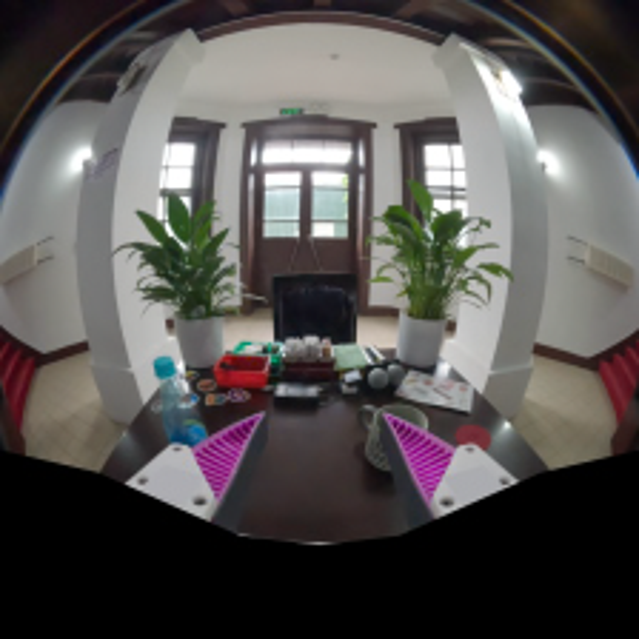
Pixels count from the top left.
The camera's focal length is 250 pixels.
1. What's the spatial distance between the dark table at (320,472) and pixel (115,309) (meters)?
approximately 1.3 meters
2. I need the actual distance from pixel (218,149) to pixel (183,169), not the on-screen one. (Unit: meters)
approximately 0.6 meters
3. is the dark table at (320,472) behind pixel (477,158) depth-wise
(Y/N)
N
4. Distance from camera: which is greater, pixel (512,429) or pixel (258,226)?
pixel (258,226)
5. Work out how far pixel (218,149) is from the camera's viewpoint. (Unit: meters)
approximately 2.9 meters
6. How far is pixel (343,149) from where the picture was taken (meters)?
approximately 3.3 meters
